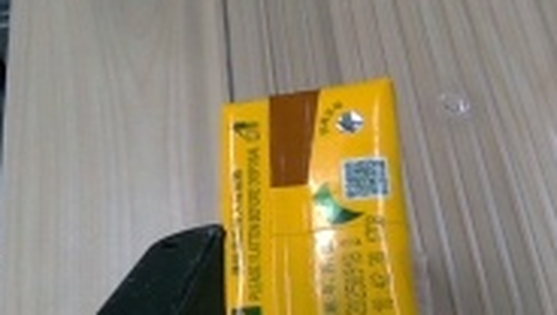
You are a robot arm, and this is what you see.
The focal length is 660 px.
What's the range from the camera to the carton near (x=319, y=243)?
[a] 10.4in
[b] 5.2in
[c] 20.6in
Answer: b
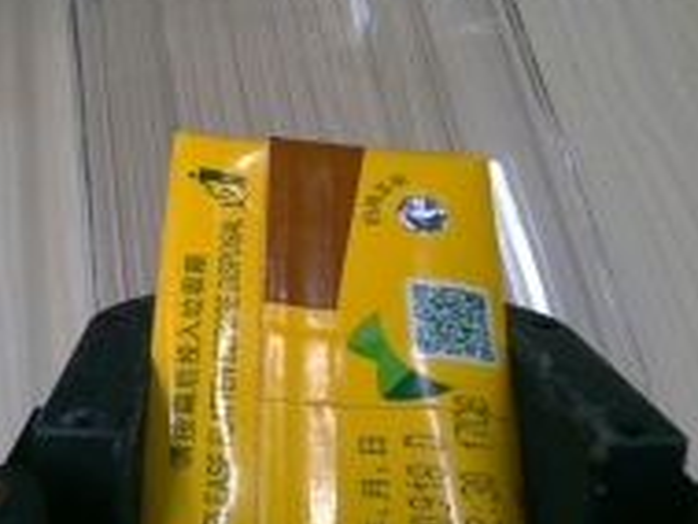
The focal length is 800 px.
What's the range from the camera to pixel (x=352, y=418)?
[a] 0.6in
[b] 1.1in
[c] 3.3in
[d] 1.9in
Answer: c
